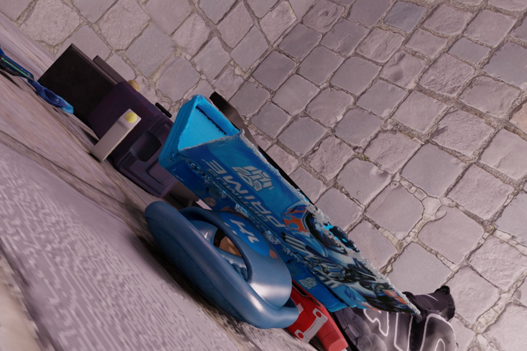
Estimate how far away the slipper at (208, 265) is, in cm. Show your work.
Edges: (158, 201), (285, 327)
Actual size across the view ≈ 14.1 cm
Apparent size = √((285 - 158)² + (327 - 201)²) = 179 px
Focal length ≈ 500 px
Depth = focal length × actual size / apparent size = 500 × 14.1 / 179 = 39.4 cm
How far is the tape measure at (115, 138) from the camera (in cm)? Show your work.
Edges: (135, 112), (94, 157)
Actual size across the view ≈ 6.5 cm
Apparent size = √((135 - 94)² + (157 - 112)²) = 61 px
Depth = focal length × actual size / apparent size = 500 × 6.5 / 61 = 53.3 cm
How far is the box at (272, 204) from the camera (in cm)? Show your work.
Edges: (179, 108), (419, 314)
Actual size across the view ≈ 28.6 cm
Apparent size = √((419 - 179)² + (314 - 108)²) = 316 px
Depth = focal length × actual size / apparent size = 500 × 28.6 / 316 = 45.3 cm
